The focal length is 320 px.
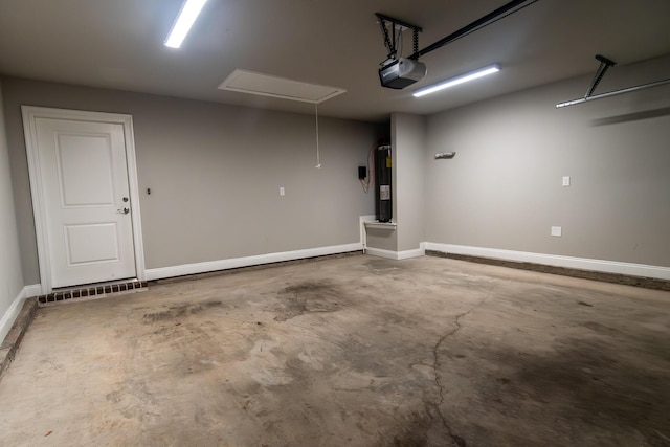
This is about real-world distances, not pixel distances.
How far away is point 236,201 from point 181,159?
3.31 ft

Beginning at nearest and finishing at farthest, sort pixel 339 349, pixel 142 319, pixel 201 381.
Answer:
pixel 201 381
pixel 339 349
pixel 142 319

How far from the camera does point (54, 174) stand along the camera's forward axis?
4062 mm

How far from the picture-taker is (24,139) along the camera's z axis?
3.87m

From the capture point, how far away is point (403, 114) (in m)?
6.02

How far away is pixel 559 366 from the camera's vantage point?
7.32 feet

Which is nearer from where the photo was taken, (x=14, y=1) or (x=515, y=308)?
(x=14, y=1)

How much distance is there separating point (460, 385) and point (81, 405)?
2.31m

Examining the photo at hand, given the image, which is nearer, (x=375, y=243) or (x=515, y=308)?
(x=515, y=308)

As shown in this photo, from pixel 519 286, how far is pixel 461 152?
2657 mm

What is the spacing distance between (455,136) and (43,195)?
6191mm

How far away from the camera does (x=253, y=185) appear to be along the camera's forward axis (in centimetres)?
546

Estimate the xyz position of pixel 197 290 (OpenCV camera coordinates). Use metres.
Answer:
(-1.83, 0.89, 4.30)

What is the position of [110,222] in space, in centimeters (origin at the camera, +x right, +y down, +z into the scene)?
(-305, -1, 440)

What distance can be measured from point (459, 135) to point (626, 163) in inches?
94.6

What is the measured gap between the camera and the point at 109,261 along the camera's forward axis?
14.4 ft

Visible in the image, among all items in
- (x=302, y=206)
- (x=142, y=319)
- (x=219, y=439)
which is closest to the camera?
(x=219, y=439)

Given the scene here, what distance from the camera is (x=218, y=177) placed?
5133 mm

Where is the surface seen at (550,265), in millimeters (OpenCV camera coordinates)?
(3160, 615, 4758)

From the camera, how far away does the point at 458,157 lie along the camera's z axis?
5.84 metres

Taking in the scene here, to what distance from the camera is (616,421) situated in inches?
67.2

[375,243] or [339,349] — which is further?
[375,243]

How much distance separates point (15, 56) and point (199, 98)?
199 cm
